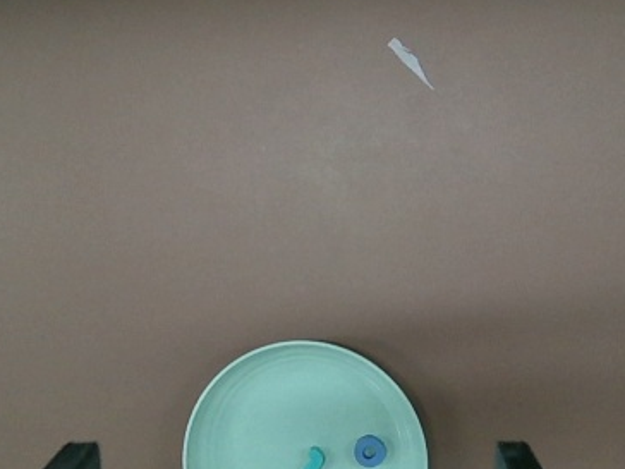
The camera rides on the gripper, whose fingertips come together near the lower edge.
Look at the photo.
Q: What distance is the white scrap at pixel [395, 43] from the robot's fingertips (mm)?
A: 438mm
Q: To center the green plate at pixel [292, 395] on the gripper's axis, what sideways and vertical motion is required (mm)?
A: Left by 31mm / down by 129mm
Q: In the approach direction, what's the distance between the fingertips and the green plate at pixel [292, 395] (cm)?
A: 37.7cm
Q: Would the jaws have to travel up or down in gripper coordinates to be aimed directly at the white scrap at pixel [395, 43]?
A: Up
